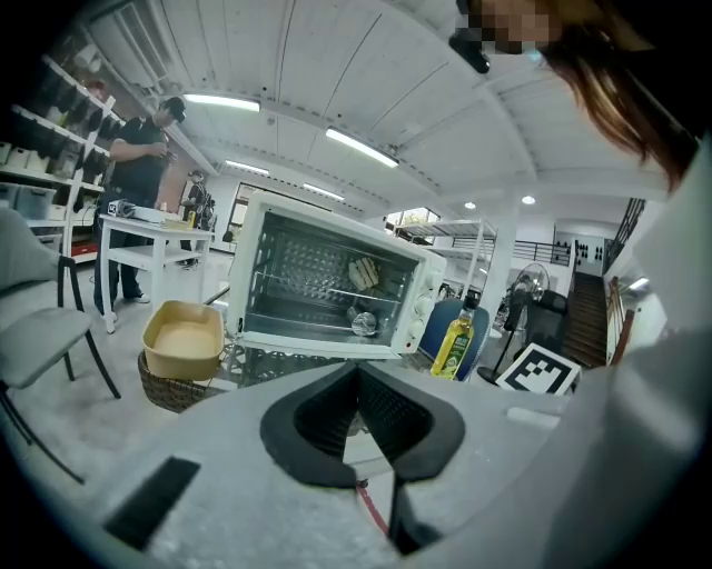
**Distance from camera: which is greater, pixel <279, 189> or pixel <464, 223>?**
Pixel <279, 189>.

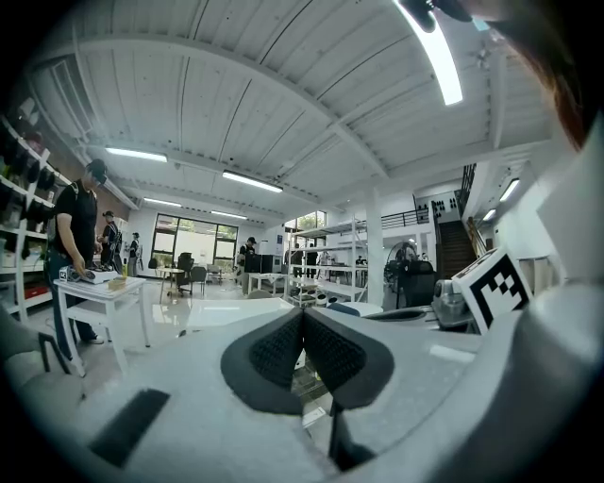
**Distance from camera: which is greater, pixel <245, 191> or pixel <196, 158>?**
Pixel <245, 191>.

